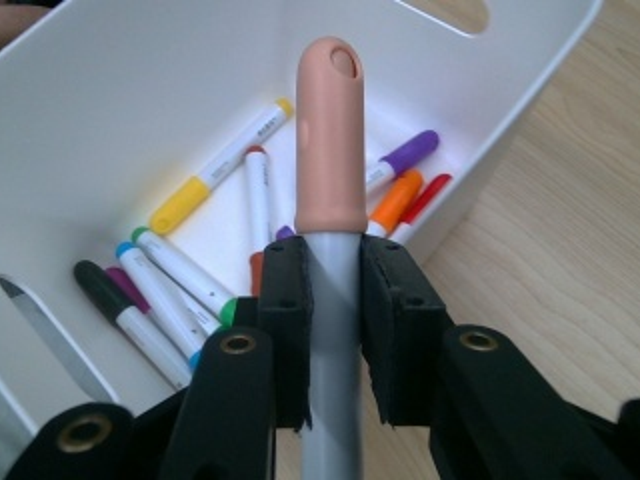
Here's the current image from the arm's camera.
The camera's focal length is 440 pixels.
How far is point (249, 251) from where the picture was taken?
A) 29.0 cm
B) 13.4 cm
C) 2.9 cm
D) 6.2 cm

A

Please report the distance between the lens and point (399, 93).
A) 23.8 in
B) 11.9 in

B

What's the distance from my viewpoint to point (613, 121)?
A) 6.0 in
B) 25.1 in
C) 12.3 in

C

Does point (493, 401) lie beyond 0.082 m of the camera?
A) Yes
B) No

B

